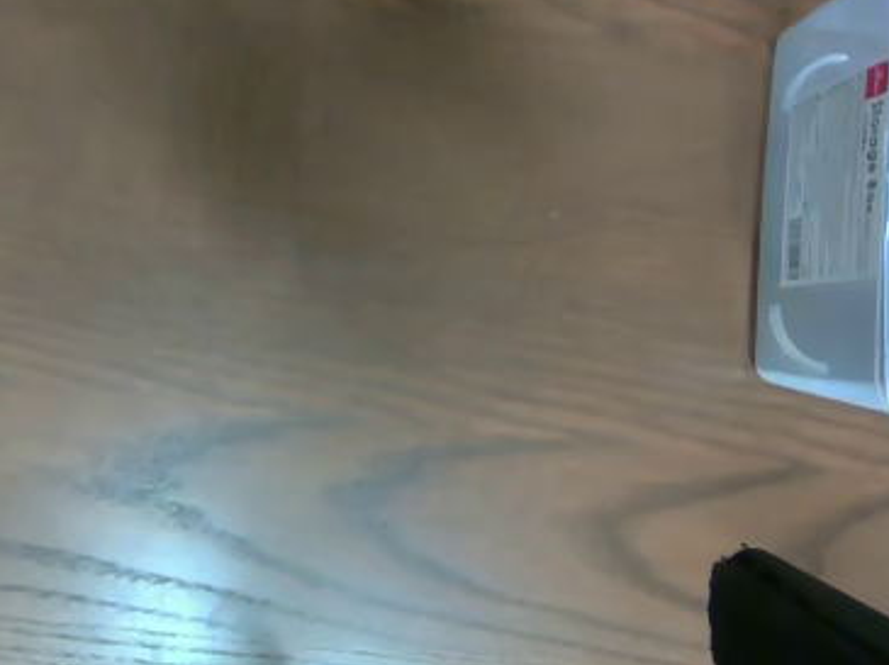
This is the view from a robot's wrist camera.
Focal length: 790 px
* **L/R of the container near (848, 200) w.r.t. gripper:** Right
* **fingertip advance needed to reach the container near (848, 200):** 21.1 cm
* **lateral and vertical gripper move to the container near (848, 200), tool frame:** Right 19.3 cm, down 2.0 cm
